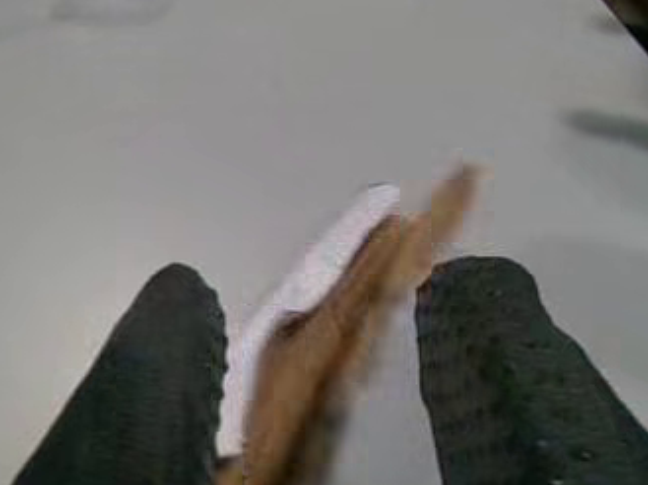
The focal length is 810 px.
What is the Euclidean distance between the surface at 107,361 and the surface at 101,150, in centimeters? A rough figure will do. Answer in JSON.
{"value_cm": 19}
distance camera the surface at 635,233
Measure in centimeters. A rough figure will do. Answer in JSON.
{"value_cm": 22}
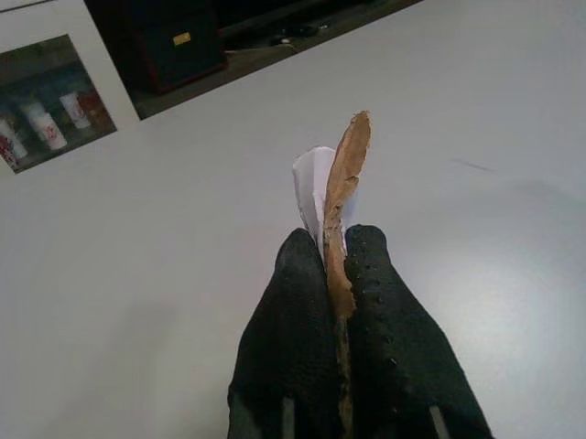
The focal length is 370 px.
What is the Euclidean distance between the surface at 502,237 and the surface at 259,320, in centimeters? A rough figure will do. Answer in JSON.
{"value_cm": 21}
distance camera the surface at 502,237
Measure in centimeters. A rough figure will do. Answer in JSON.
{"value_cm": 22}
